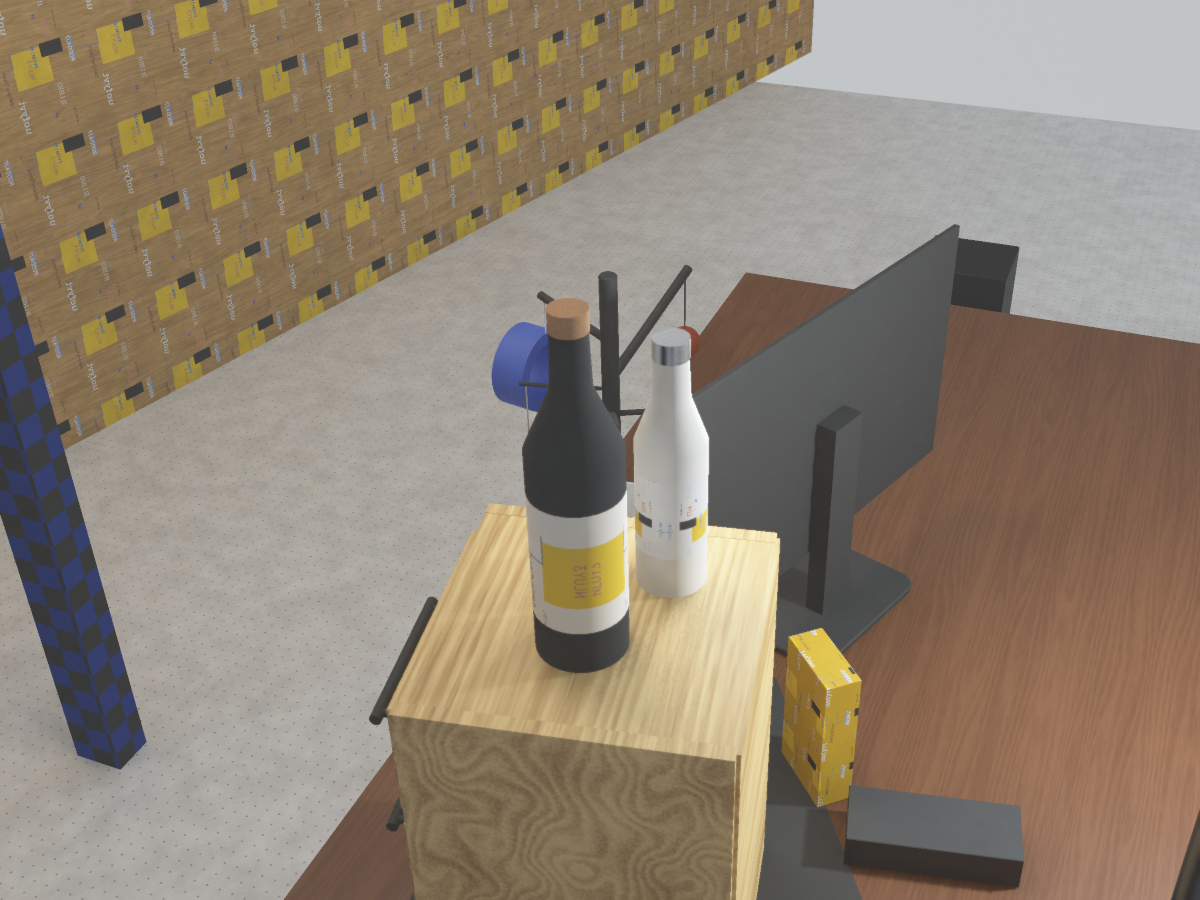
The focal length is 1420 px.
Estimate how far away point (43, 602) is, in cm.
247.7
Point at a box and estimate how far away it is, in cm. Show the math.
Position in the image: (934, 836)
Endpoints: (846, 825), (1022, 847)
Size in pixels = sqrt((1022 - 846)^2 + (847 - 825)^2) = 177 px
Real size ≈ 17.3 cm
Distance = focal length * real size / size in pixels = 1420 * 17.3 / 177 = 138.8 cm
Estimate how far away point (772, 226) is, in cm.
461.5
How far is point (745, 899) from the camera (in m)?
1.242
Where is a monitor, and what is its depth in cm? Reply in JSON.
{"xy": [832, 438], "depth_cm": 162.0}
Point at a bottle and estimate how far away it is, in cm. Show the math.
Position in the image: (576, 508)
Endpoints: (524, 486), (625, 484)
Size in pixels = sqrt((625 - 524)^2 + (486 - 484)^2) = 101 px
Real size ≈ 7.4 cm
Distance = focal length * real size / size in pixels = 1420 * 7.4 / 101 = 104.0 cm
